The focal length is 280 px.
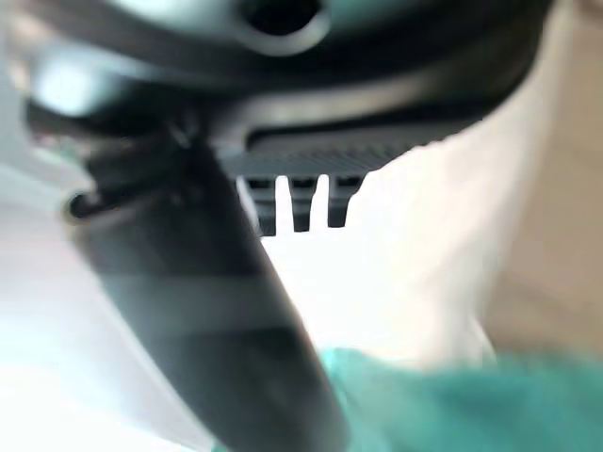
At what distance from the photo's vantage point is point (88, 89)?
2.32 inches

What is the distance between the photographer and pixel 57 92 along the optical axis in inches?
2.41

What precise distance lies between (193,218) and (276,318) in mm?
34

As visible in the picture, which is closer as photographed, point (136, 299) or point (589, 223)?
point (136, 299)

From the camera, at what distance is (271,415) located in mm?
75

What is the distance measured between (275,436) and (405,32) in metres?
0.099

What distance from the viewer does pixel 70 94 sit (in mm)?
61

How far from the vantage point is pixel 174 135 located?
2.41 inches

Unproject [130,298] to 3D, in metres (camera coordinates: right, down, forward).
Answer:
(-0.036, 0.013, 0.060)

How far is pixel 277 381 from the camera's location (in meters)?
0.074

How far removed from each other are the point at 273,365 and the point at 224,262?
0.102ft

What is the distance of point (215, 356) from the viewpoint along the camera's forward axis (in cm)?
6.7

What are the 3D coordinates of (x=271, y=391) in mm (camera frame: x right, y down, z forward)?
(-7, 40, 74)

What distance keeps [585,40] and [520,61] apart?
1.760 feet

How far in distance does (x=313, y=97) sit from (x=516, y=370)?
29.6cm

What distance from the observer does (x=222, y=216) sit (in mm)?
63

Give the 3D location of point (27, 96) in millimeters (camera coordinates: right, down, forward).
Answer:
(-64, -33, 66)

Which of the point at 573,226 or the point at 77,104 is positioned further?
the point at 573,226

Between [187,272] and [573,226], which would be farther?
[573,226]

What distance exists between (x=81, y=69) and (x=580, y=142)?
0.488m

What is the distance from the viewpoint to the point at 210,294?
0.064 meters
